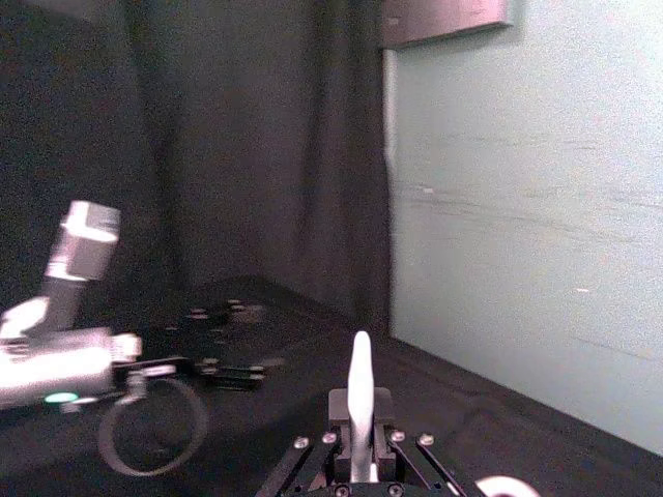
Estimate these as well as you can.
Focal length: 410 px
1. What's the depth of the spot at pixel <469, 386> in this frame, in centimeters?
~49.9 centimeters
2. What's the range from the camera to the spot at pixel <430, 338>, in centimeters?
~95.2 centimeters
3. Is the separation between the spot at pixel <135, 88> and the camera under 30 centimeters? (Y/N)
N
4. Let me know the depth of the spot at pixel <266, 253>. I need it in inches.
~36.1 inches
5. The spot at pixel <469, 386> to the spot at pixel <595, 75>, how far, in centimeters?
~50.4 centimeters
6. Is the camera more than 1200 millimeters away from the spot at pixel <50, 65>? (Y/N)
N
